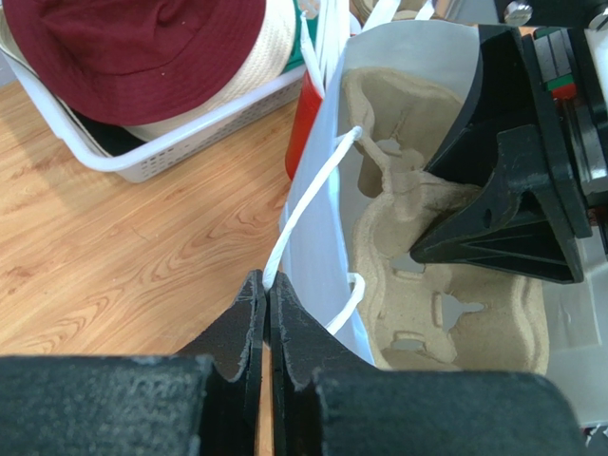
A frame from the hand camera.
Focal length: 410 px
[request] Between the spot at (155, 148) and the spot at (431, 92), which is at greater depth?
[reply] spot at (155, 148)
[request] Is the spot at (162, 88) or is the spot at (558, 132) the farther one from the camera?
[reply] spot at (162, 88)
[request] How far does the spot at (591, 256) lie from the point of view of this shot? In m, please. Leave out the unit.
[reply] 0.211
